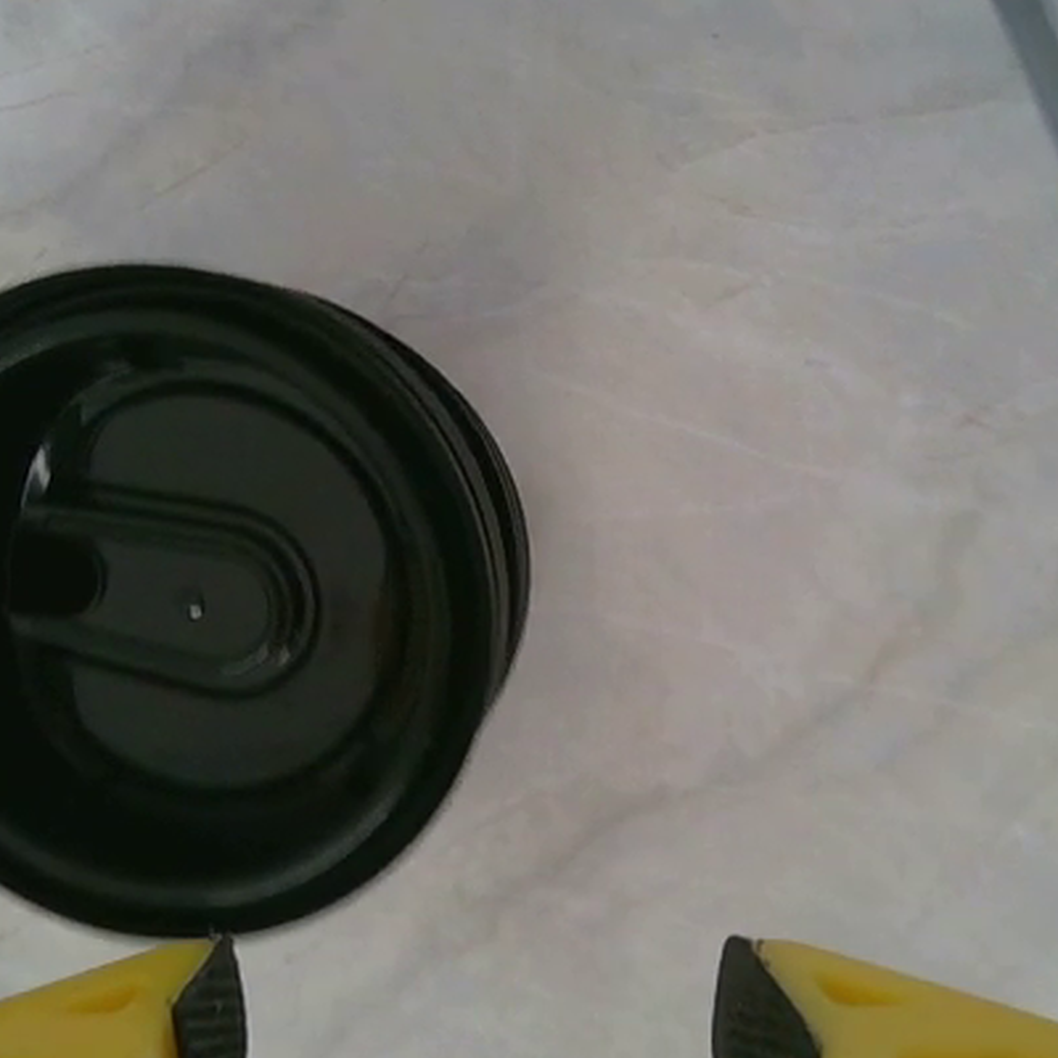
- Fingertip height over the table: 11 cm
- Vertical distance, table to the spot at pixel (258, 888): 7 cm
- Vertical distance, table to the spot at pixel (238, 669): 5 cm
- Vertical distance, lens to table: 20 cm
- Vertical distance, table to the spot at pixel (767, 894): 0 cm
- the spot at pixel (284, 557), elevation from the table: 5 cm
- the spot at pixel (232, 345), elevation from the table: 8 cm
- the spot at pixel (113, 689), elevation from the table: 5 cm
